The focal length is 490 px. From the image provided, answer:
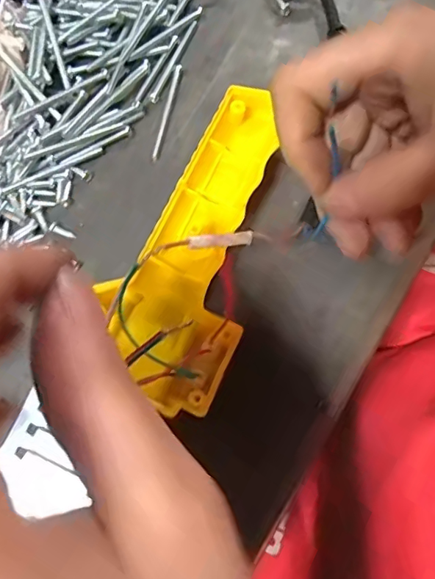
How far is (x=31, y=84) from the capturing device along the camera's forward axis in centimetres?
25.3

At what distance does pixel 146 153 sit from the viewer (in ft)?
0.85

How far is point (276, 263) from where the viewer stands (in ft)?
0.81

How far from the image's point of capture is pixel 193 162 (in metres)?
0.23

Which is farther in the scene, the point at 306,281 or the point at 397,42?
the point at 306,281

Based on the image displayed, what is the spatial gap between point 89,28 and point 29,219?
0.369 feet

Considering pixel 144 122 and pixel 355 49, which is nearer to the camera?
pixel 355 49

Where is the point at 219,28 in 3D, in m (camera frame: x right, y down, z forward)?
(0.001, -0.153, 0.278)

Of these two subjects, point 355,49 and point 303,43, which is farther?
point 303,43

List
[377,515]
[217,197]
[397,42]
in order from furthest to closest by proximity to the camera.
[377,515] > [217,197] > [397,42]

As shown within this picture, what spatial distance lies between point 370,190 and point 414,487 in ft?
0.75

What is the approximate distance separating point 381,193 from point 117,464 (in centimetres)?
13.1

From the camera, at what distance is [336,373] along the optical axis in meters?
0.24

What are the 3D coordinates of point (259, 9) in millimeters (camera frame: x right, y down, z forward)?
(25, -166, 281)

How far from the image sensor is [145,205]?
0.26 meters

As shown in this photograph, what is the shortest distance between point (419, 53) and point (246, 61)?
0.454ft

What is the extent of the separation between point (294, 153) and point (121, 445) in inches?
4.77

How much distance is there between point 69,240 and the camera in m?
0.25

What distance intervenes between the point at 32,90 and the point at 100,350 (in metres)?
0.20

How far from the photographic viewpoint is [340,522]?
0.35 m

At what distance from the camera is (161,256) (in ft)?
0.75

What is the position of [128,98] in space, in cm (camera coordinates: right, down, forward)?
(-4.9, -10.5, 26.3)

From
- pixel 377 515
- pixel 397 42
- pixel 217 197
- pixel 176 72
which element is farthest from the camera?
pixel 377 515
